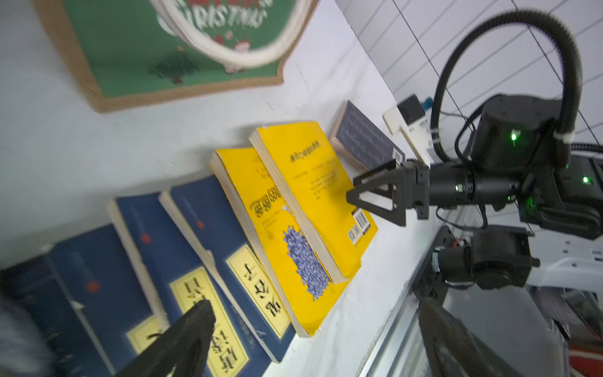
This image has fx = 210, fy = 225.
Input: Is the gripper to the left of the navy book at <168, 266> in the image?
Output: No
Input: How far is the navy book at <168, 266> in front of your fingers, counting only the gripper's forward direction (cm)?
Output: 6.9 centimetres
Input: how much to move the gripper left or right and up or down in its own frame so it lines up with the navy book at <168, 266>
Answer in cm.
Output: Left: 12.1 centimetres and down: 4.6 centimetres
